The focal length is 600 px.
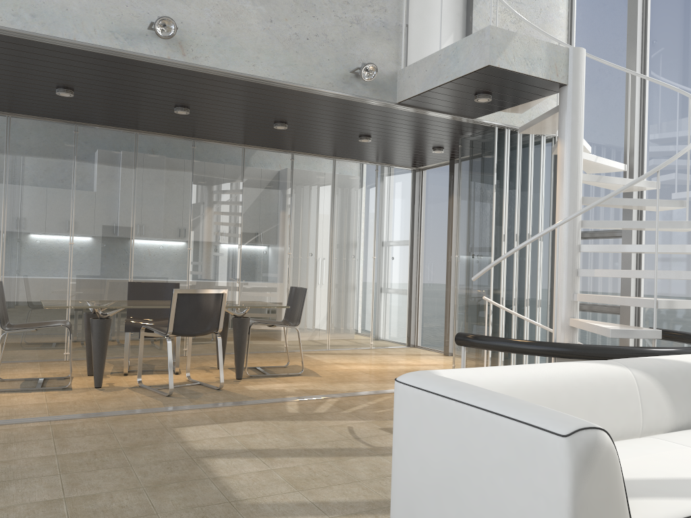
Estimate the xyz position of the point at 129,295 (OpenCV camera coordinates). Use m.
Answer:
(-2.36, 0.40, 6.52)

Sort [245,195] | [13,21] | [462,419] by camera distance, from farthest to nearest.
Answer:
[245,195] > [13,21] > [462,419]

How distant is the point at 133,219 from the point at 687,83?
19.6 feet

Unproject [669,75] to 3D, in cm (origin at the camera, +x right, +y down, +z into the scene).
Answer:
(305, -173, 564)

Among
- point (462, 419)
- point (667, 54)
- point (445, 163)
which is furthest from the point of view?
point (445, 163)

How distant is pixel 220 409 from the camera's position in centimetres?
469

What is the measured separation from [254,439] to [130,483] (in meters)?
0.99

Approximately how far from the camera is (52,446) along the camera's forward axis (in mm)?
3616

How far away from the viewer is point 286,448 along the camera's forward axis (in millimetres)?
3747

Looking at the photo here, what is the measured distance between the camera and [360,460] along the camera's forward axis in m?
3.56

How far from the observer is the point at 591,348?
3.82 m

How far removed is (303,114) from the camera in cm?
610

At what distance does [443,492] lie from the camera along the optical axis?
215cm

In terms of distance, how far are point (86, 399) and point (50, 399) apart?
274mm

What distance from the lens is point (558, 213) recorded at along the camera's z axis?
193 inches

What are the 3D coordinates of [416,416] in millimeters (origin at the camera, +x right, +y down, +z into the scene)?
(272, 609, 2312)

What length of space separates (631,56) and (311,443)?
15.8 feet

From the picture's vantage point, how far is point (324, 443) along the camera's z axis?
12.7 feet

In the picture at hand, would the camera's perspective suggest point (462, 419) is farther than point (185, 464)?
No

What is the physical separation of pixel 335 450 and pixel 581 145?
3117mm

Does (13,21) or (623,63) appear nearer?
(13,21)

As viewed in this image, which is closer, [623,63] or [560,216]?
[560,216]

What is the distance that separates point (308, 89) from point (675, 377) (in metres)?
3.58
